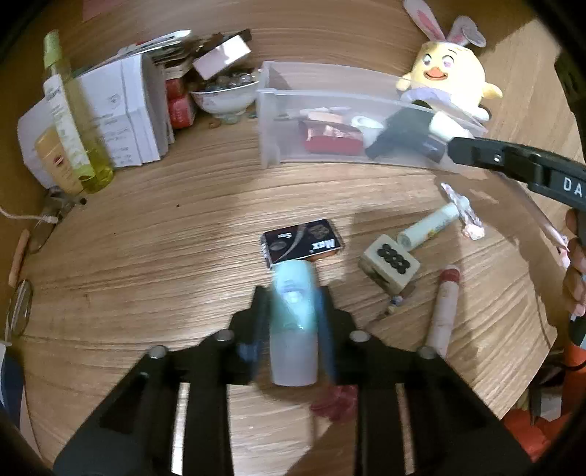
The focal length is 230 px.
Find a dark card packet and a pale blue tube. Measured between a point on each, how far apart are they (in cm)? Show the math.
Dark card packet: pixel (303, 243), depth ≈ 14.7 cm
Pale blue tube: pixel (293, 322), depth ≈ 10.6 cm
Difference in the image plane ≈ 3.9 cm
Depth difference = 14.7 - 10.6 = 4.1 cm
Distance = sqrt(difference in the image plane^2 + depth difference^2) = sqrt(3.9^2 + 4.1^2) = 5.7 cm
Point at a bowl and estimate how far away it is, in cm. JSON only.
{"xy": [223, 96], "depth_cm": 23.4}
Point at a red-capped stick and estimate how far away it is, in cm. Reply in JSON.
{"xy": [444, 311], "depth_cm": 11.0}
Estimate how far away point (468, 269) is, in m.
0.143
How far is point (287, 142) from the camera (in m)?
0.189
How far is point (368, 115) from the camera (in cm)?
16.9
